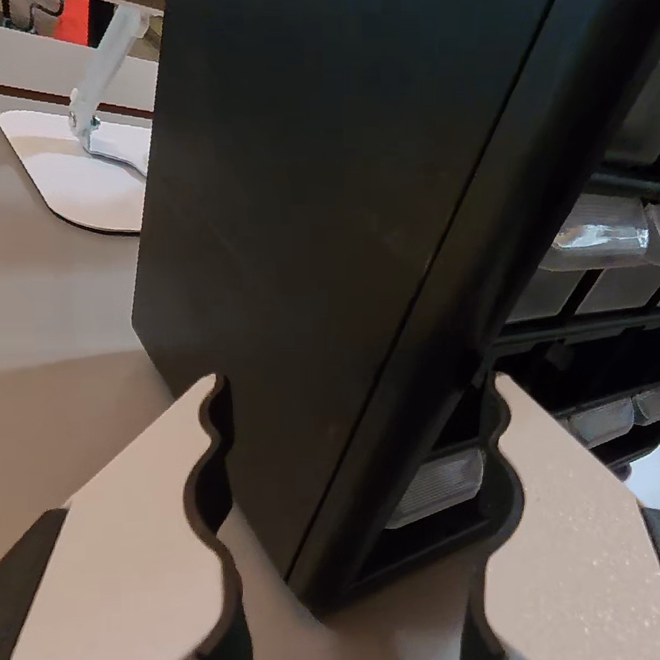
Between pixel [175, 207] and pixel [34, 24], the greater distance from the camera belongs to pixel [34, 24].
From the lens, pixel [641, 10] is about 0.098m away.
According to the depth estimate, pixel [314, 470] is 0.167m from the camera.
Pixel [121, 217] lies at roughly 0.386m from the camera.
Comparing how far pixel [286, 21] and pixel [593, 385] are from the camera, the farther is pixel [593, 385].
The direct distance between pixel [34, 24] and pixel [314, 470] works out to 3.574m.
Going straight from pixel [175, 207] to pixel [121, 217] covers 0.180m.
